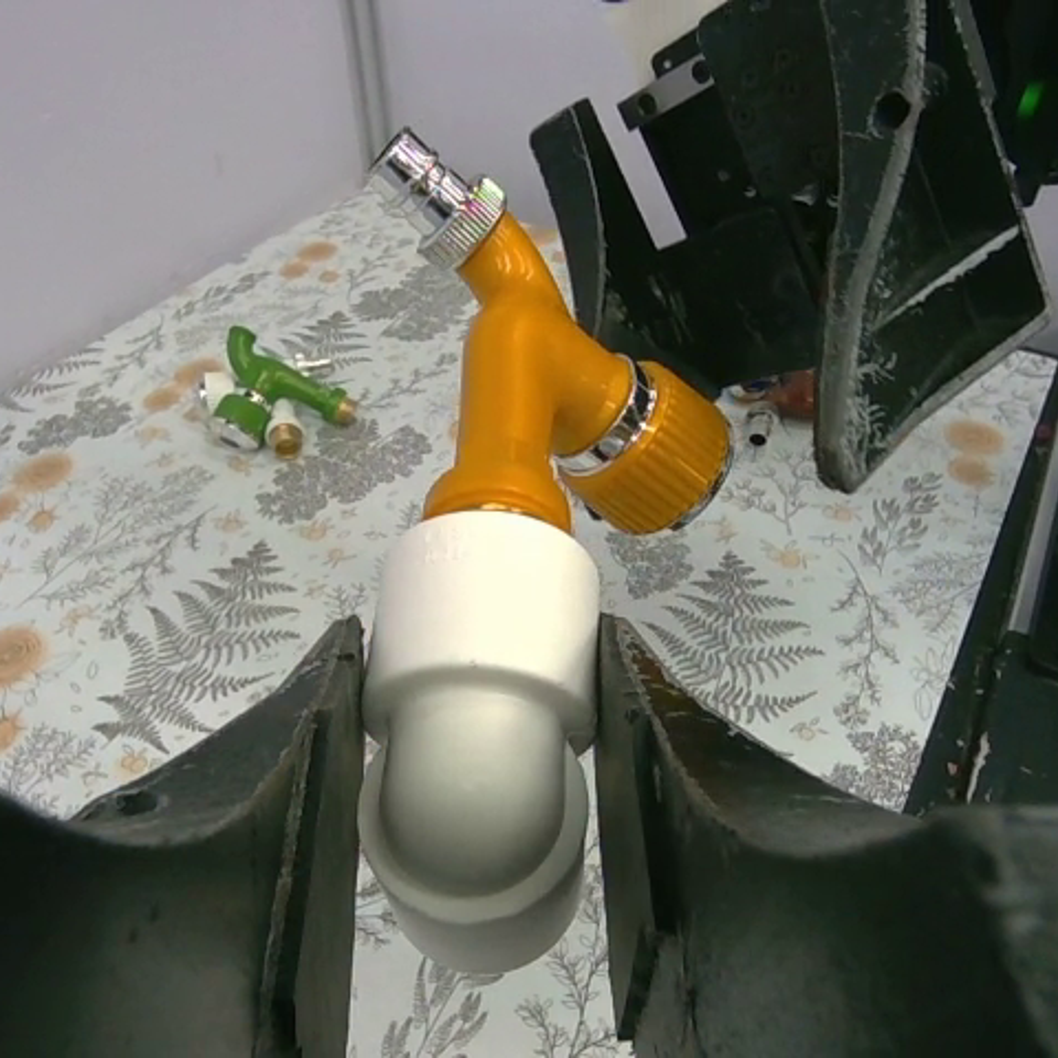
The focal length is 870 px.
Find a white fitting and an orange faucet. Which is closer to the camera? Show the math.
White fitting: pixel (479, 682), depth ≈ 12.0 cm
Orange faucet: pixel (631, 439), depth ≈ 19.4 cm
Compare the depths: 12.0 < 19.4
Answer: white fitting
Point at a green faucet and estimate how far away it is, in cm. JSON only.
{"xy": [270, 380], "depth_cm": 62.2}
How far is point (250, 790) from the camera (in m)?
0.076
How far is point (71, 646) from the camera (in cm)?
50.6
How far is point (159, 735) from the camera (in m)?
0.461
